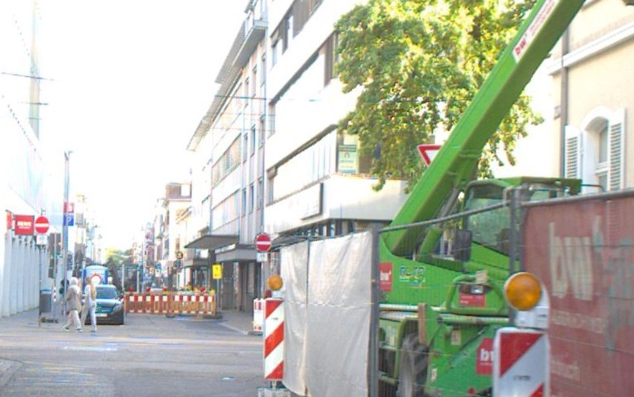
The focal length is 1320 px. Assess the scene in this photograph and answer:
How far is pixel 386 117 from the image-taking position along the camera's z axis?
4084 centimetres

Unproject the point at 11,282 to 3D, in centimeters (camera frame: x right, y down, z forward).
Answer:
(-1271, 335, 5398)

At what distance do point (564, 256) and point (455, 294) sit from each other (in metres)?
8.15

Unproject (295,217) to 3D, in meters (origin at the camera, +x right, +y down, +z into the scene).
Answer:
(-0.88, 0.71, 53.33)

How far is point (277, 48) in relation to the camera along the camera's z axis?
61.4 m

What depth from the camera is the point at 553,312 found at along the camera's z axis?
7963mm

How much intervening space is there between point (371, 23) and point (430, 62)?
2.55m

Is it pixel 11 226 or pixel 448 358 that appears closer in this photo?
pixel 448 358

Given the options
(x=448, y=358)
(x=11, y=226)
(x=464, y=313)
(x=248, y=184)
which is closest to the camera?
(x=448, y=358)

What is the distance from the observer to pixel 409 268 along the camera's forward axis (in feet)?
59.9

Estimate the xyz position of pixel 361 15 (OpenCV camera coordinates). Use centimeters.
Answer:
(122, -497, 3844)

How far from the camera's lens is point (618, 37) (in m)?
19.6

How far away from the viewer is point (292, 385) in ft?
55.4

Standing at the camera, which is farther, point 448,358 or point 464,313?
point 464,313

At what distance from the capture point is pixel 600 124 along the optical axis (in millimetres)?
20995

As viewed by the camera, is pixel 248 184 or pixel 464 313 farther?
pixel 248 184

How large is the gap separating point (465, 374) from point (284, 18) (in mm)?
45687

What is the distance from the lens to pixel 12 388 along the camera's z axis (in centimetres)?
1822

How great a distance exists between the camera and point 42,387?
18.3m

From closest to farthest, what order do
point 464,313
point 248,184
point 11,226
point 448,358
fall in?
point 448,358
point 464,313
point 11,226
point 248,184

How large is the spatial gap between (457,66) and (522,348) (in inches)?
1286

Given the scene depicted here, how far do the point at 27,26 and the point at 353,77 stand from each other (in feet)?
75.8

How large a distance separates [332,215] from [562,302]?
37.3m
